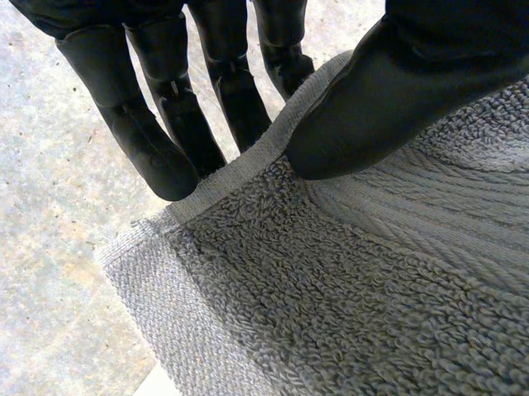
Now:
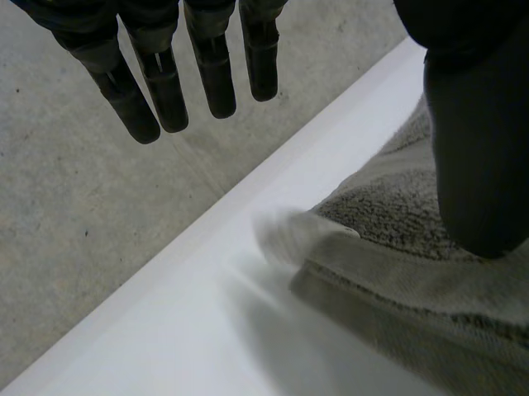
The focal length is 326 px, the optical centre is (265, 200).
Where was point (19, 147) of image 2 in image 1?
[84, 149]
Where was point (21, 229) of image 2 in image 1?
[100, 240]
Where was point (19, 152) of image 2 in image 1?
[85, 154]
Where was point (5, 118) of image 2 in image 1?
[66, 120]
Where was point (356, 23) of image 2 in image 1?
out of view
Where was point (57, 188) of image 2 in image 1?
[129, 189]
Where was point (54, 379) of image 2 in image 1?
out of view
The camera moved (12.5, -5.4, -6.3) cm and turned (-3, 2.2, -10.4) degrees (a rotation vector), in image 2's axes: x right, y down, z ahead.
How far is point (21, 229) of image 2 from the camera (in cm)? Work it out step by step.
Same point in image 1: (100, 240)
Lens distortion: small
Without the rotation = (100, 240) rotated by (3, -2.2, 10.4) degrees = (81, 191)
Disparity in x = 81 − 21 = 60 px
Pixels from centre = 81 − 265 = -184 px
Depth = (focal length × move right − pixels from centre × move ahead) / disparity = (326 × 12.5 − (-184) × (-6.3)) / 60 = (4075 − 1159.2) / 60 = 2915.8 / 60 = 48.6 cm
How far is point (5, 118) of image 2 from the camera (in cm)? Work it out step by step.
Same point in image 1: (66, 120)
Lens distortion: small
Without the rotation = (66, 120) rotated by (3, -2.2, 10.4) degrees = (65, 62)
Disparity in x = 65 − 5 = 60 px
Pixels from centre = 65 − 265 = -200 px
Depth = (focal length × move right − pixels from centre × move ahead) / disparity = (326 × 12.5 − (-200) × (-6.3)) / 60 = (4075 − 1260) / 60 = 2815 / 60 = 46.9 cm
